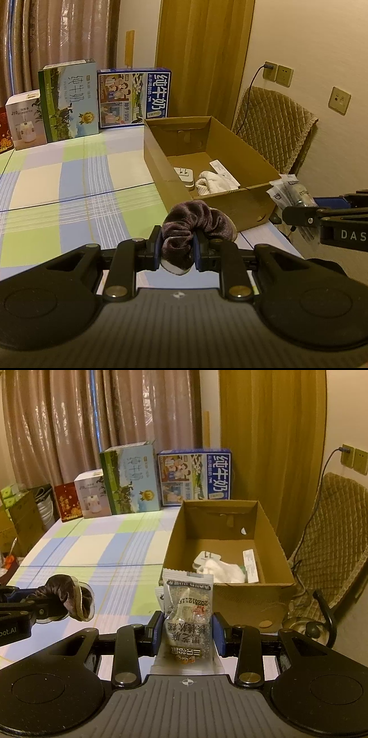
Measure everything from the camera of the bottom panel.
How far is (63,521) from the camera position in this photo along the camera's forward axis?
831mm

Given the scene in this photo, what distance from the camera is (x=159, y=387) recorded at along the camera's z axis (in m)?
1.22

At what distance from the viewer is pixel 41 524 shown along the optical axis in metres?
1.43

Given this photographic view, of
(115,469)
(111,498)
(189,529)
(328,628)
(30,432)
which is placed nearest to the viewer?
(328,628)

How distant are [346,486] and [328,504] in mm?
132

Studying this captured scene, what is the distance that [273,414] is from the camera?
0.69 metres

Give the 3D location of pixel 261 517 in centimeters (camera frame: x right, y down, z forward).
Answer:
(19.8, -9.3, 51.4)

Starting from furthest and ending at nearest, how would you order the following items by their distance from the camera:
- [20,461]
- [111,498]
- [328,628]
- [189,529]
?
[20,461], [111,498], [189,529], [328,628]

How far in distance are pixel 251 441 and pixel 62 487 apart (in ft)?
2.64

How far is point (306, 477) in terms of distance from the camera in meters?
0.84

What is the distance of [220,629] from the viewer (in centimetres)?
10.5

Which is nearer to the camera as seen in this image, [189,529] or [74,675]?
[74,675]

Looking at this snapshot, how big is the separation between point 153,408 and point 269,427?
998 millimetres

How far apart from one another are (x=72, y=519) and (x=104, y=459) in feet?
1.02

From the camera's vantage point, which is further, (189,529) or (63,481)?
(63,481)

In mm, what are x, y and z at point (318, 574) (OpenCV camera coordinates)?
(582, 81, 780)

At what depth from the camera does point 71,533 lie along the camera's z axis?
2.466ft

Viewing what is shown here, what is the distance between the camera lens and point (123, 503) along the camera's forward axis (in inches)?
31.83

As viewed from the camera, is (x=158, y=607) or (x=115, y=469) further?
(x=115, y=469)

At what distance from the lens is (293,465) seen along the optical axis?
816mm

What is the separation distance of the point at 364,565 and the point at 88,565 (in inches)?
36.24

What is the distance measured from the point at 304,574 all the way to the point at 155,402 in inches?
59.73

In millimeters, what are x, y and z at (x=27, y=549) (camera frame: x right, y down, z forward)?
(-1105, -48, 1207)
